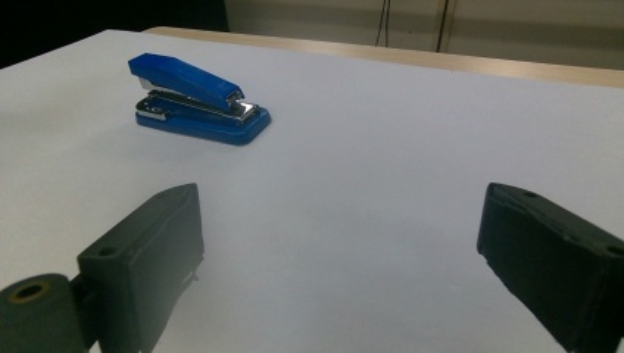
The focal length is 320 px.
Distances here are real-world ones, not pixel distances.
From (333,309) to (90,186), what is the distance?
0.689 ft

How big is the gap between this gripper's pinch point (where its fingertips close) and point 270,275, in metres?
0.086

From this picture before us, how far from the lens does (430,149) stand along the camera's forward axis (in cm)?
24.8

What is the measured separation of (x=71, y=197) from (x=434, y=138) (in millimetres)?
284

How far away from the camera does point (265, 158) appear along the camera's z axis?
25.6 centimetres

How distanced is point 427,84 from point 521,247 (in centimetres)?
28.1

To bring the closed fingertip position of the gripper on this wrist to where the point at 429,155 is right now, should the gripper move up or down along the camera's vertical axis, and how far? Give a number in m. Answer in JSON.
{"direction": "up", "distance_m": 0.022}

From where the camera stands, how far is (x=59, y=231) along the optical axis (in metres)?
0.212

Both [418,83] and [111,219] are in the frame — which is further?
[418,83]

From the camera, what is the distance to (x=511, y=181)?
0.705 feet

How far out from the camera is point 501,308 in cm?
15.3

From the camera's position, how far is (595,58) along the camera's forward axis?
1.146 metres

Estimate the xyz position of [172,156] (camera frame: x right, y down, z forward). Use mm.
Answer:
(-116, -16, 268)

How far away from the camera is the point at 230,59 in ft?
1.386

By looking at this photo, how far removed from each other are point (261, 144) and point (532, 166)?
0.204 meters

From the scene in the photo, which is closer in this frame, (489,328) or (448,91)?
(489,328)

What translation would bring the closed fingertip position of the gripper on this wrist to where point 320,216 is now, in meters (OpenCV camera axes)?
(-0.003, 0.020, 0.093)

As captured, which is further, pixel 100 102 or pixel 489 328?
pixel 100 102

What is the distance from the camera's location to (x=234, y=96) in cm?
27.5

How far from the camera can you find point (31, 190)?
0.812ft

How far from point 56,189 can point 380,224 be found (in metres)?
0.247

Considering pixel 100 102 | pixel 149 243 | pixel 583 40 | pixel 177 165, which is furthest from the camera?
pixel 583 40

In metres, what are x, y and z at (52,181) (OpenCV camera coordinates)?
(-0.208, 0.005, 0.254)

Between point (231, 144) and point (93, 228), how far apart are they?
11.7 centimetres

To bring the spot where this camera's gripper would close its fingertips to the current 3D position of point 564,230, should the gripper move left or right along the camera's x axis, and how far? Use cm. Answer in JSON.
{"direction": "right", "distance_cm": 4.6}

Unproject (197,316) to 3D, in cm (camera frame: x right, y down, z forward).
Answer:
(-5.8, 7.2, 16.2)

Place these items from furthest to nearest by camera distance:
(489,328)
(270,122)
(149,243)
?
1. (270,122)
2. (489,328)
3. (149,243)
